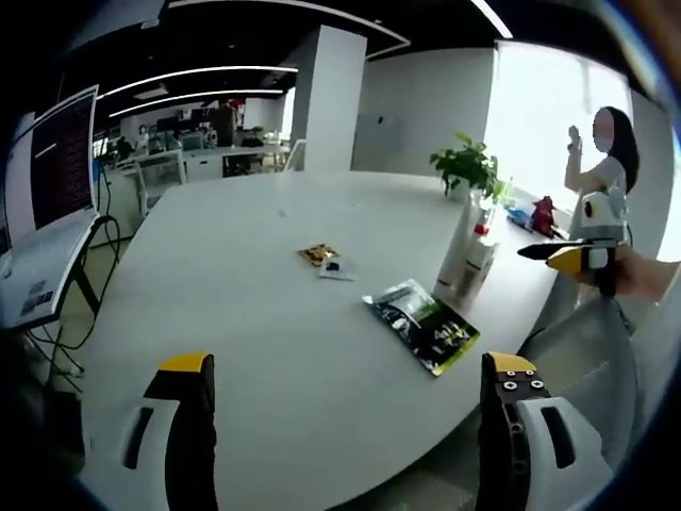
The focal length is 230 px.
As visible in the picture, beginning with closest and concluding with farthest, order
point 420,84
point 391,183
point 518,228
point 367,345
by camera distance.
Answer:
point 367,345, point 518,228, point 391,183, point 420,84

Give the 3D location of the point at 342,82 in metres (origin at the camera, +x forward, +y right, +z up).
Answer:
(2.356, -0.044, 2.297)

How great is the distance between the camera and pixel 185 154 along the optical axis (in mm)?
2108

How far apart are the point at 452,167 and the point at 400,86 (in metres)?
2.726

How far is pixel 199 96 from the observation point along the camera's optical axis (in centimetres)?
327.9

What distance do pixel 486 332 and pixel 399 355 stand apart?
160 mm

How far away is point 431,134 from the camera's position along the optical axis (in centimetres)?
252.0

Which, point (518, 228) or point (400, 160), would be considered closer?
point (518, 228)

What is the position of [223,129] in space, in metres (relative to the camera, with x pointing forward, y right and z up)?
(3.017, -2.090, 2.160)

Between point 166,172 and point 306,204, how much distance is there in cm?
160.1

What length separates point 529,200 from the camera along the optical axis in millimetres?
1704

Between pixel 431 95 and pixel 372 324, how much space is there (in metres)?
3.219

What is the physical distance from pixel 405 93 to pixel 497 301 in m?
3.405

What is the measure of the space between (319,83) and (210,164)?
5.527ft

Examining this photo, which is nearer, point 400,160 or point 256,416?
point 256,416

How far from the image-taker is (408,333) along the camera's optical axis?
0.926ft

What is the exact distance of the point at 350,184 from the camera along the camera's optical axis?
0.979 m

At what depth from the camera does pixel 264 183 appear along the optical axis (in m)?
0.881

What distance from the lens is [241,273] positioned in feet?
1.186

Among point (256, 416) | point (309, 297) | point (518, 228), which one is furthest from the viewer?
point (518, 228)

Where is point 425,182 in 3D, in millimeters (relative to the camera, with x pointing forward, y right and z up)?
(1344, 518, 469)

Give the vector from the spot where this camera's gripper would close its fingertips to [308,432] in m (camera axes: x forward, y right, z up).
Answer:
(0.038, -0.033, -0.118)

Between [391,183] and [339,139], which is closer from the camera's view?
[391,183]

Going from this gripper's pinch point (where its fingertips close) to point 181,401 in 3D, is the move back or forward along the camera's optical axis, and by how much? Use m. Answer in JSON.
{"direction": "back", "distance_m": 0.071}

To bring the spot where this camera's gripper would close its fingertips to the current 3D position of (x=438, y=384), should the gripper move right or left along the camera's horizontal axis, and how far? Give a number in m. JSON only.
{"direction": "right", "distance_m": 0.113}

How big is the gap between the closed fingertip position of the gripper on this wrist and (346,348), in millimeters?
149

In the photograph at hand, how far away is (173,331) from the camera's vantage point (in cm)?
22.8
